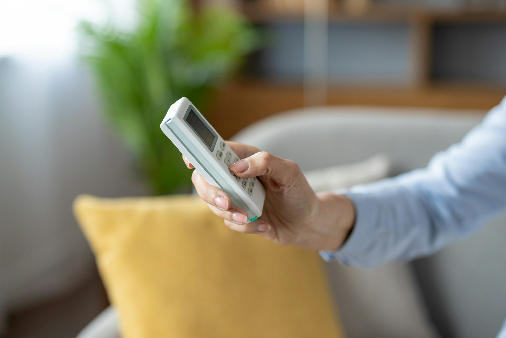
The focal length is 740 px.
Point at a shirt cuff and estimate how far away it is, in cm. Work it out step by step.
Pixel: (357, 232)
Edges: (345, 264), (370, 196)
Size in pixels = √((370 - 345)² + (264 - 196)²) = 72 px
True size ≈ 8.1 cm
Depth = focal length · true size / size in pixels = 740 · 8.1 / 72 = 83.2 cm
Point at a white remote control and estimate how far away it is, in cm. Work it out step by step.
Pixel: (211, 156)
Edges: (170, 107), (261, 213)
Size in pixels = √((261 - 170)² + (213 - 107)²) = 140 px
True size ≈ 12.3 cm
Depth = focal length · true size / size in pixels = 740 · 12.3 / 140 = 65.0 cm
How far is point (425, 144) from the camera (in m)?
1.218
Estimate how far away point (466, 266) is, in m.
1.148
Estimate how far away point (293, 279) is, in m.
0.976
